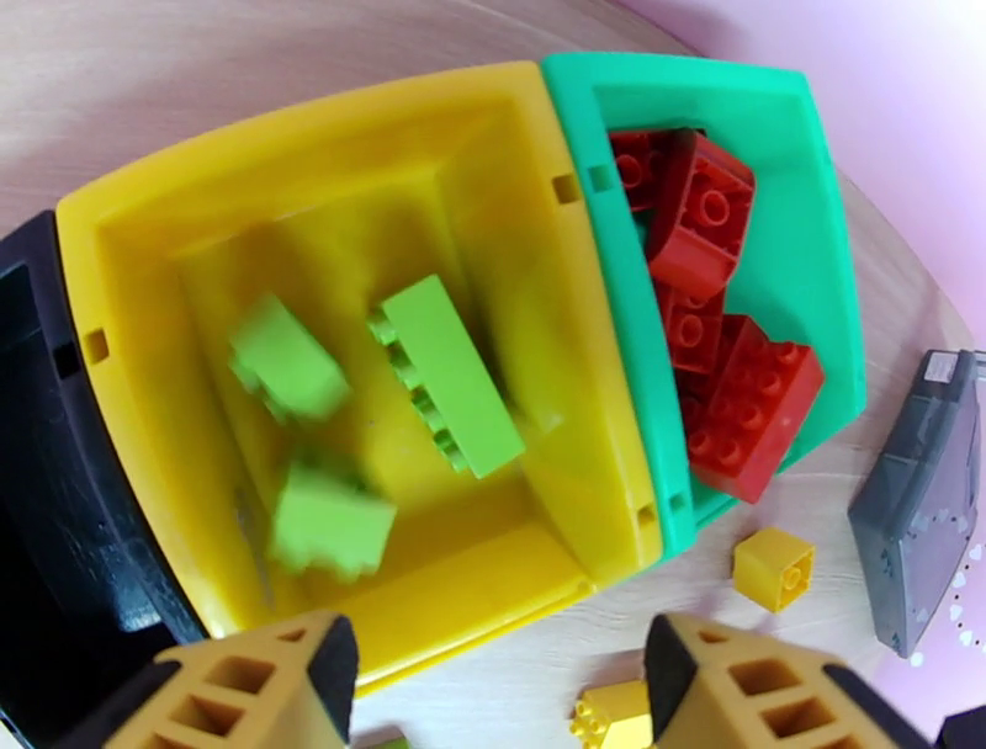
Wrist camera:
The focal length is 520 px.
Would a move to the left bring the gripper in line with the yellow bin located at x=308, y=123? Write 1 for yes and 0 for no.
1
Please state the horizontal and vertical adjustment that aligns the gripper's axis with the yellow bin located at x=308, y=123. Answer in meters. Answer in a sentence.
The in-plane displacement from the gripper axis to the yellow bin located at x=308, y=123 amounts to 0.041 meters to the left and 0.090 meters up.
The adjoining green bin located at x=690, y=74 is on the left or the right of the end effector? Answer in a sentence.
The lateral correction needed for the adjoining green bin located at x=690, y=74 is to the right.
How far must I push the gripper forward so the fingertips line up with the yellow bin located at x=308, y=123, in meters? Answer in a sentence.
The approach-axis offset between the TCP and the yellow bin located at x=308, y=123 is 0.050 meters.
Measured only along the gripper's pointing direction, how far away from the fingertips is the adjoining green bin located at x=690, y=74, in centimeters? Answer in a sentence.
Ignoring sideways offset, the adjoining green bin located at x=690, y=74 is ahead of the fingertips along the approach axis by 9.5 centimeters.
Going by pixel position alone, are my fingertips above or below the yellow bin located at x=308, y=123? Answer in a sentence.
The fingertips appear below the yellow bin located at x=308, y=123 in the picture.
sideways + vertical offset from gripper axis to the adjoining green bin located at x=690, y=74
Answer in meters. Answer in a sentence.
In the gripper frame, pointing the fingers straight at the adjoining green bin located at x=690, y=74 calls for a shift of 0.056 meters to the right and 0.109 meters up.
